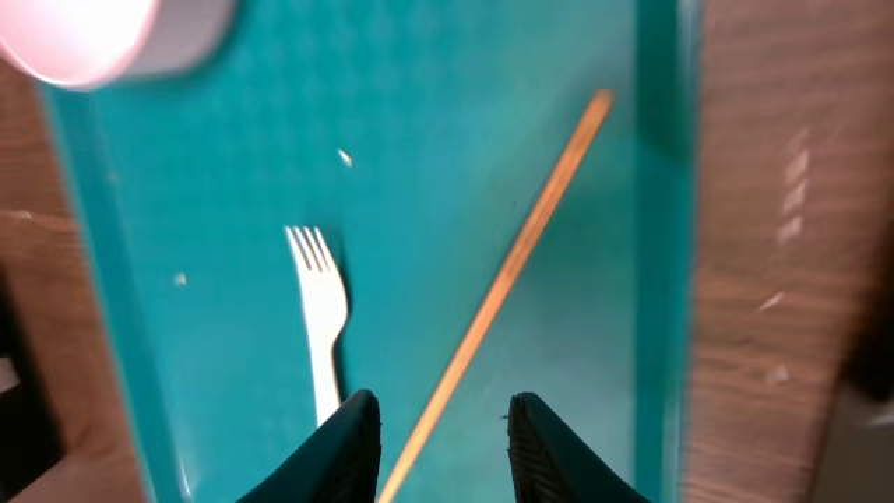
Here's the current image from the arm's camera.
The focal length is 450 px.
Question: From the jaws, how far left or right is the fork at pixel 324,299? No need to be exact.
Answer: Left by 57 mm

Question: In the wrist camera's image, what's the vertical gap between the teal serving tray at pixel 442,88 and the gripper's pointing direction? No need to be exact.
Answer: Up by 55 mm

Question: How far must I push the gripper forward so the fingertips line up with the teal serving tray at pixel 442,88? No need to be exact.
Answer: About 110 mm

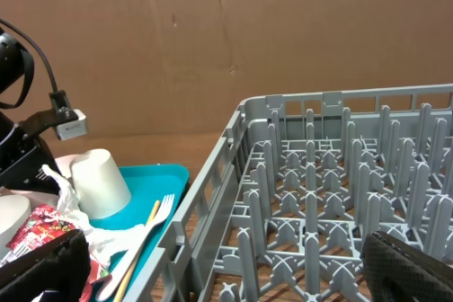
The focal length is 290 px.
Question: From the jaws, how far left or right is the cup at pixel 99,183? No need to be exact.
Answer: Left by 178 mm

Question: How far must I push the gripper forward so the fingertips line up with the cup at pixel 99,183? No need to be exact.
Answer: About 270 mm

